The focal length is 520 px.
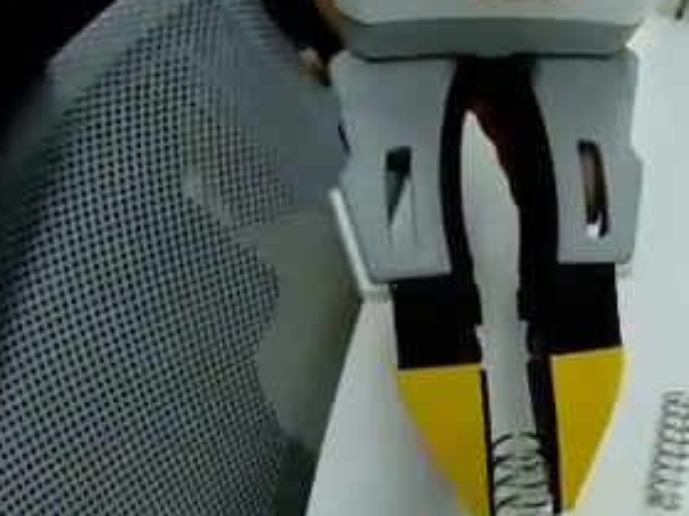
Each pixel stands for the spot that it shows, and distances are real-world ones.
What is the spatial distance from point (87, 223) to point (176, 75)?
0.066 meters

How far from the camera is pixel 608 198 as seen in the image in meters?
0.124

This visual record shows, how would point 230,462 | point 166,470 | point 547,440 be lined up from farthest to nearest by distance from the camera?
1. point 230,462
2. point 166,470
3. point 547,440

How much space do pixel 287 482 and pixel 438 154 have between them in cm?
19.1

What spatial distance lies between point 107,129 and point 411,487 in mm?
193

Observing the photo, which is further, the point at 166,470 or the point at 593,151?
the point at 166,470

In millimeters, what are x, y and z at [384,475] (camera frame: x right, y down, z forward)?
(14, 95, 217)

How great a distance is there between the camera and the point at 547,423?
124 millimetres

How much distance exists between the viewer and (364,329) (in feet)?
0.849

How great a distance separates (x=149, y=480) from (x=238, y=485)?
1.94 inches

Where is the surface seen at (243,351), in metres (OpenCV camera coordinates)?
(-0.047, 0.040, 0.235)

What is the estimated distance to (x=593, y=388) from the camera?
0.121 meters

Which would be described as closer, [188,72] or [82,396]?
[82,396]

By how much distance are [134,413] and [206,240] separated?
0.076 metres

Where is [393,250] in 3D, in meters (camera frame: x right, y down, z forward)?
(0.012, -0.002, 0.129)

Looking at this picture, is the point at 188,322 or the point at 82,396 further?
the point at 188,322

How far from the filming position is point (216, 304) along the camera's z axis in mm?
224

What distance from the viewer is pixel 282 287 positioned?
25.2cm

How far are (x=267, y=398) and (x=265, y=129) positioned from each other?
0.407ft

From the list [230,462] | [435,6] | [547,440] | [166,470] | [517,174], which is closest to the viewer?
[435,6]

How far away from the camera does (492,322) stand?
0.790 feet

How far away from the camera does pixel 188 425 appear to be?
0.209 metres

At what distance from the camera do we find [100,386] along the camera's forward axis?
0.183 m
